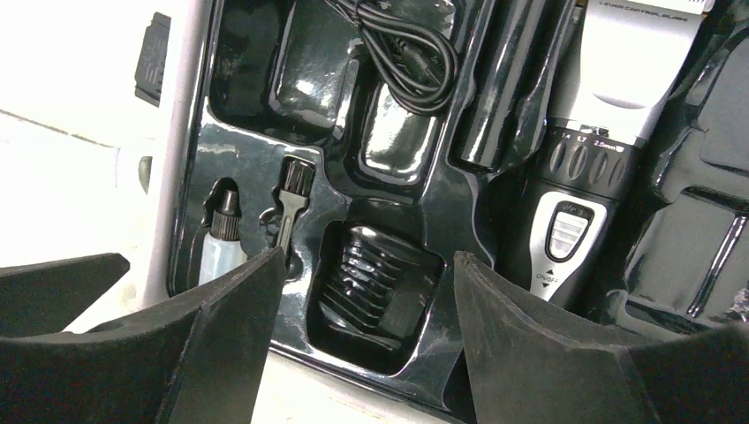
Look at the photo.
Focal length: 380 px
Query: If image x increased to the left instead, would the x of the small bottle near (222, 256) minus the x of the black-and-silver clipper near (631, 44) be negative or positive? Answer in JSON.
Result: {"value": "positive"}
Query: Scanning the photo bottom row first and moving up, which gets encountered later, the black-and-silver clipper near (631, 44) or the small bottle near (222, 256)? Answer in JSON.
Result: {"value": "the black-and-silver clipper"}
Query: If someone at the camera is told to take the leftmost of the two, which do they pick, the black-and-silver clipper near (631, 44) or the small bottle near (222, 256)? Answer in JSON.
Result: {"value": "the small bottle"}
